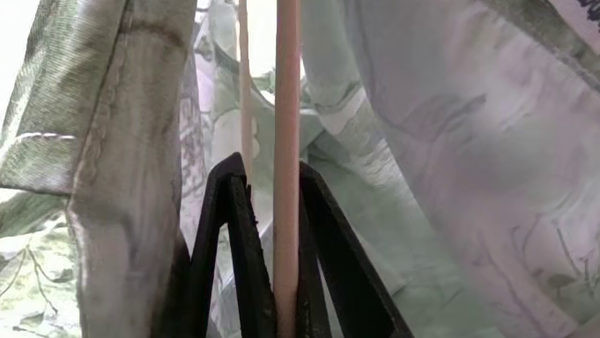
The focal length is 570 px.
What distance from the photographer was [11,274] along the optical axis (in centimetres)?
36.2

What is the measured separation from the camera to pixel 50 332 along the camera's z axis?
331mm

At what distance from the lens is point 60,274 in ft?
1.165

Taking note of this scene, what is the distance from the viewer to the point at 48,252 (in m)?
0.364

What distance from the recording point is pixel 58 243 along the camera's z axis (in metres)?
0.366

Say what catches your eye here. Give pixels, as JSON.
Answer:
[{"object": "hanger", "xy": [285, 52]}]

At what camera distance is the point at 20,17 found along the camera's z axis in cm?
54.4
